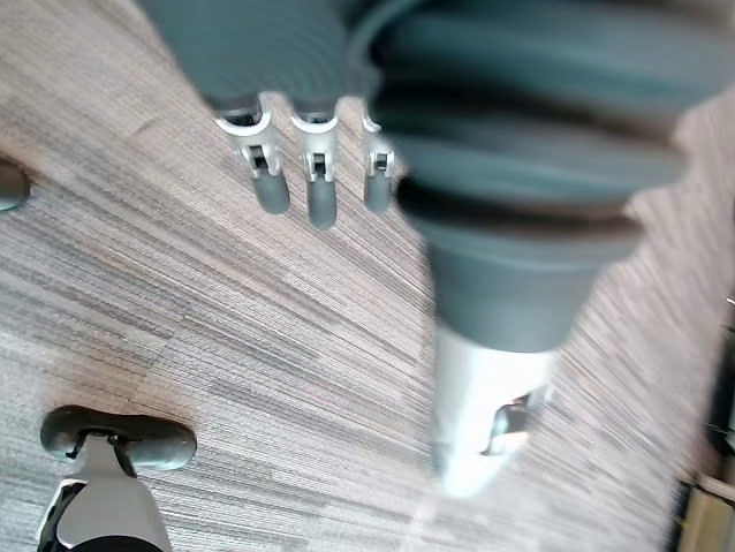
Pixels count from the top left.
From where the picture was taken, the spot at pixel <419, 111> is about 5.1 cm away.
The distance between the camera and the spot at pixel <445, 91> comes out to 4.9 cm.
The spot at pixel <201, 346> appears at a camera distance of 55.6 cm.
As the crow flies, the spot at pixel <447, 520> to the spot at pixel <201, 346> is 80.6 cm.
